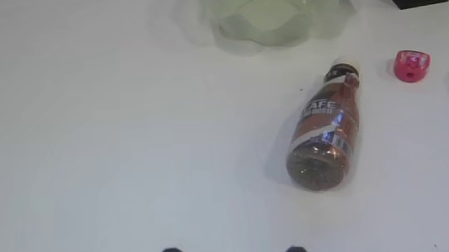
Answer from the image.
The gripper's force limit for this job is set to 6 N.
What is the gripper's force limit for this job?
6 N
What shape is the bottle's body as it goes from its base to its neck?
It is rounded and tapers to a narrower neck.
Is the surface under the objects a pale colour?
Yes, it is pale.
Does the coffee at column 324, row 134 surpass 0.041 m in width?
Yes.
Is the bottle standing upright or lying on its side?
The bottle is lying on its side.
